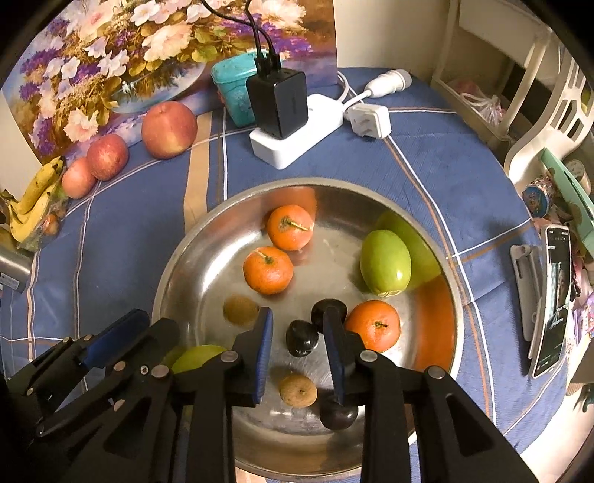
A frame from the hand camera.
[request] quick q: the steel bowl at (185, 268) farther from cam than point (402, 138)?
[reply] nope
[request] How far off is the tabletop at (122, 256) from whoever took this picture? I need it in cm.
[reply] 20.4
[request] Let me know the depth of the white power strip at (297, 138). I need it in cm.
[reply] 21.2
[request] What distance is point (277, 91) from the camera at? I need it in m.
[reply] 0.153
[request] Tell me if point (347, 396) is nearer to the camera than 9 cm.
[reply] yep
